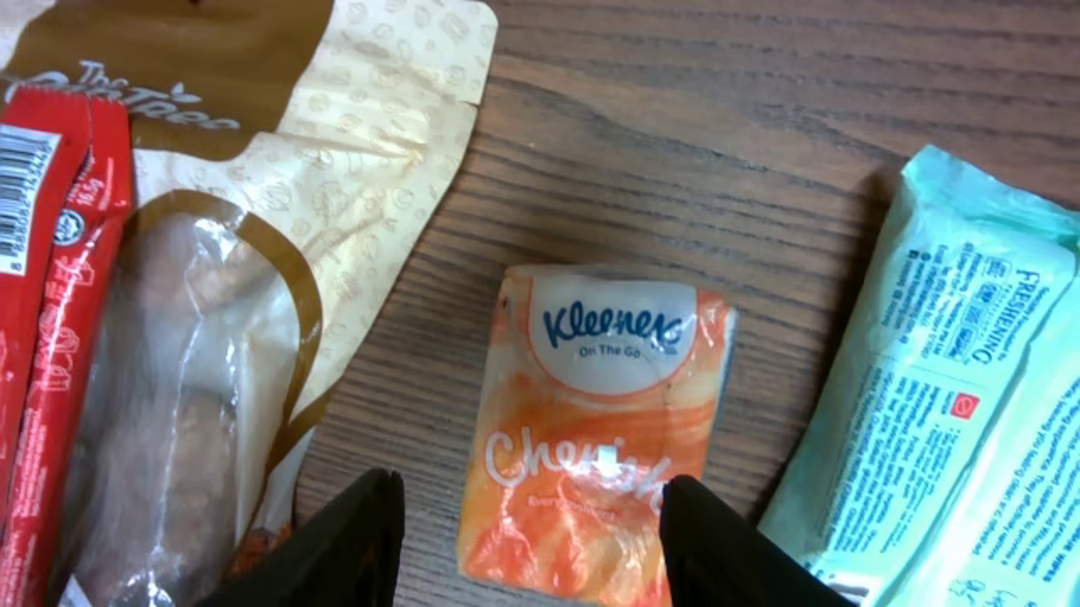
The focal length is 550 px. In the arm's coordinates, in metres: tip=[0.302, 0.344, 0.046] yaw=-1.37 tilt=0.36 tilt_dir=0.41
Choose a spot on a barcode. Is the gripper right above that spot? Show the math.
Barcode: pixel (27, 145)
Where the gripper would land: (544, 450)
Error right in the picture: about -0.115 m
Error up in the picture: about 0.066 m
Picture right, in the arm's axes = (cos(yaw), sin(yaw)) = (cos(-1.37), sin(-1.37)) = (0.199, -0.980)
Picture up, in the arm's axes = (-sin(yaw), cos(yaw)) = (0.980, 0.199)
Move = error right * picture right + error up * picture up = -0.115 * (0.199, -0.980) + 0.066 * (0.980, 0.199) = (0.042, 0.126) m
New position = tip + move = (0.302, 0.344) + (0.042, 0.126) = (0.344, 0.470) m
Length of the move = sqrt(0.042^2 + 0.126^2) = 0.133 m
Lined up (within 0.02 m)? 0.133 >= 0.02, so no
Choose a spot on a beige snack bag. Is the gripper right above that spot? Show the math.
Beige snack bag: pixel (301, 102)
Where the gripper would land: (544, 450)
Error right in the picture: about -0.060 m
Error up in the picture: about 0.080 m
Picture right, in the arm's axes = (cos(yaw), sin(yaw)) = (cos(-1.37), sin(-1.37)) = (0.199, -0.980)
Picture up, in the arm's axes = (-sin(yaw), cos(yaw)) = (0.980, 0.199)
Move = error right * picture right + error up * picture up = -0.060 * (0.199, -0.980) + 0.080 * (0.980, 0.199) = (0.066, 0.075) m
New position = tip + move = (0.302, 0.344) + (0.066, 0.075) = (0.368, 0.419) m
Length of the move = sqrt(0.066^2 + 0.075^2) = 0.100 m
Lined up (within 0.02 m)? 0.100 >= 0.02, so no
